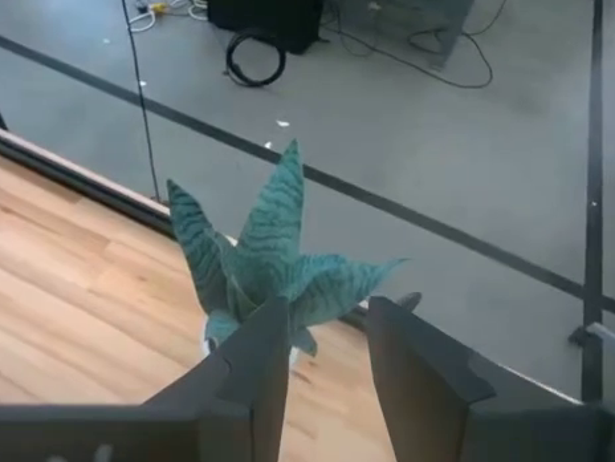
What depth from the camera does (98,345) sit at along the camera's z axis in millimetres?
451

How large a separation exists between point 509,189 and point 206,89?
153.6cm

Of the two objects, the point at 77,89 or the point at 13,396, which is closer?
the point at 13,396

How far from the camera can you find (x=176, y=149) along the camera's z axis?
1.87m

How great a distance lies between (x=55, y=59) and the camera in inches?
83.91

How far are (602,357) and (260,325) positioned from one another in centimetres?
185.0

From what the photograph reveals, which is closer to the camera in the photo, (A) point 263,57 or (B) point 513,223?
(B) point 513,223

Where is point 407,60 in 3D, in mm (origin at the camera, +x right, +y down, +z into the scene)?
(588, -1003, 2558)

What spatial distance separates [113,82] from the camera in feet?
6.83

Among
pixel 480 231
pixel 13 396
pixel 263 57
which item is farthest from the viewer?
pixel 263 57

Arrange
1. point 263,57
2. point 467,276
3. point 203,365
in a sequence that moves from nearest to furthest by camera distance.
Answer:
point 203,365 → point 467,276 → point 263,57

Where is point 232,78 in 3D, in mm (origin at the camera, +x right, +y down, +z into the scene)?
(-389, -786, 2222)

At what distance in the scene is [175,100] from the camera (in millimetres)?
2067

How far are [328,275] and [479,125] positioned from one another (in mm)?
2192

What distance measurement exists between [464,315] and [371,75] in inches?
57.36

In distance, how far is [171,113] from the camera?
2009 millimetres

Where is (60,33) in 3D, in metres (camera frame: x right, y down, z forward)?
(-1.331, -1.061, 2.266)

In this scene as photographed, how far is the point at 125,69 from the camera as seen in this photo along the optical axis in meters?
2.16

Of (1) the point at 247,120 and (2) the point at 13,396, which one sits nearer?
(2) the point at 13,396

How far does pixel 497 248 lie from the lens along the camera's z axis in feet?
5.83

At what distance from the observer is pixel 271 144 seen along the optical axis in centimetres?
197.2

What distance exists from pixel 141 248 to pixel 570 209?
79.98 inches

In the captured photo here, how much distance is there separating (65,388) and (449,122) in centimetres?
219.9
